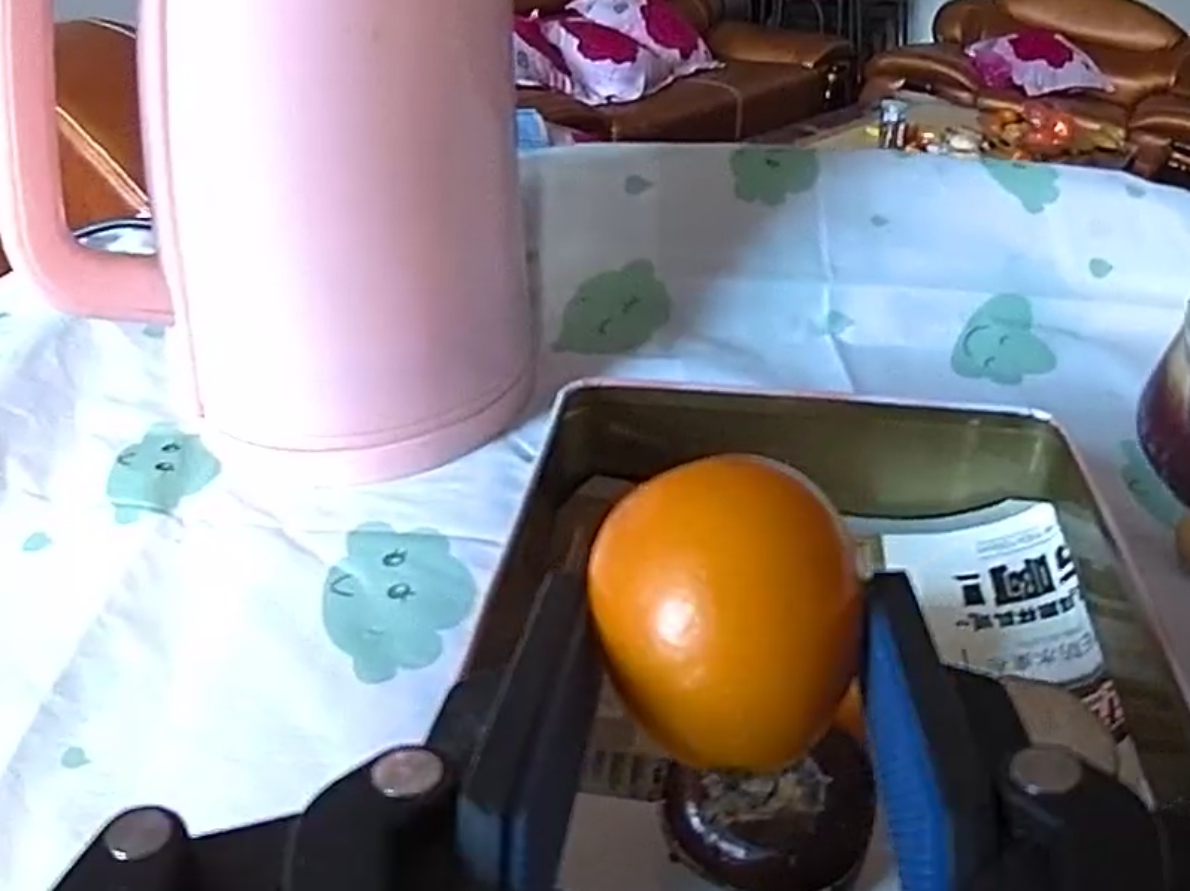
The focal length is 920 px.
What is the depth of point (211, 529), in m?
0.255
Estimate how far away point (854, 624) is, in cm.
10.7
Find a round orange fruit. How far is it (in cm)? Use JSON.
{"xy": [724, 590], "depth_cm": 10.0}
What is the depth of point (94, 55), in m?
1.002
